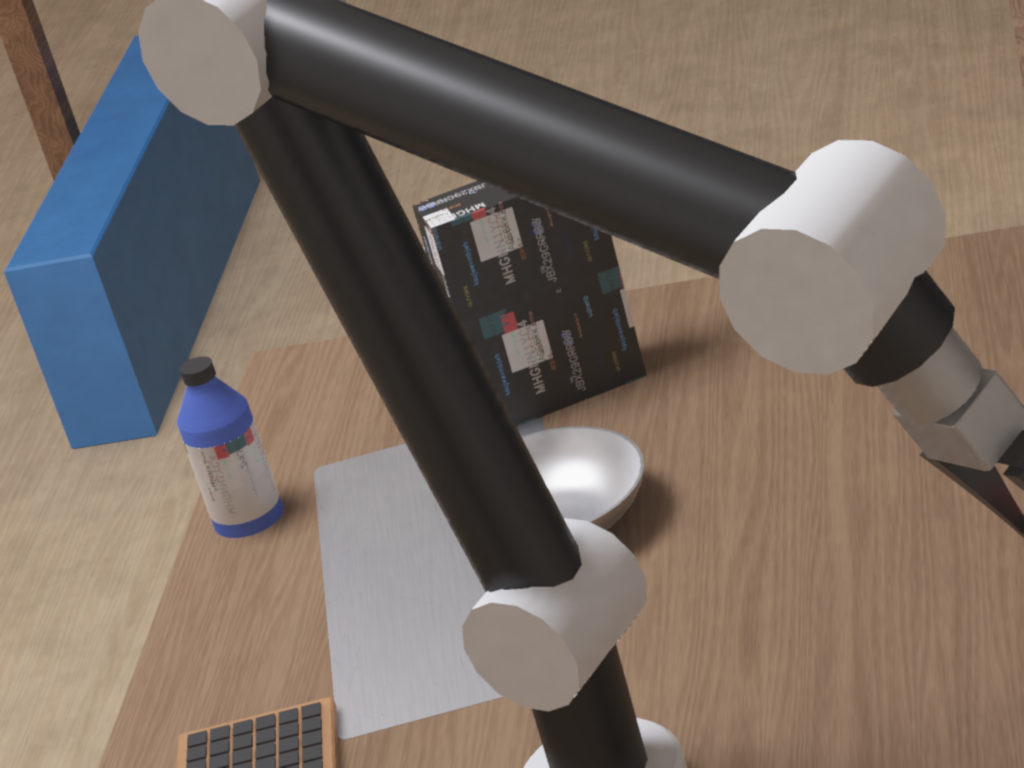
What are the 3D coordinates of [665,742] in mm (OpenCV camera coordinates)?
(113, 263, 1936)

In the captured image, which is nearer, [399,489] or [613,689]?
[613,689]

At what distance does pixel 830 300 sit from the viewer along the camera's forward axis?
1431 mm

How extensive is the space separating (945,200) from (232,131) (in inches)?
50.08

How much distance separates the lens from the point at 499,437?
70.35 inches

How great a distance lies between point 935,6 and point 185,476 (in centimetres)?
164.4

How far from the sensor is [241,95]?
5.469ft

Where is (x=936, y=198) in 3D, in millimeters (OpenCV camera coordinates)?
(239, -104, 1482)

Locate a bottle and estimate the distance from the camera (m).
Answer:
(226,453), 2.357 m

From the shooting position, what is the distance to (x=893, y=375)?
148.1 cm

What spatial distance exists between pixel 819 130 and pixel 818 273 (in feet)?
9.50

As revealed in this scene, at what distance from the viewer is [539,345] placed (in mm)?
2422

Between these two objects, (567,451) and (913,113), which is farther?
(913,113)

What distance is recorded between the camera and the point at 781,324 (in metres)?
1.46

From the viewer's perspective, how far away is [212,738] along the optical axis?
2.11 m

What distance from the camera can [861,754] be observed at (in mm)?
1926

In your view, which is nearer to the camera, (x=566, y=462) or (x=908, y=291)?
(x=908, y=291)

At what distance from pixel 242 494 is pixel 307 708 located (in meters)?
0.32
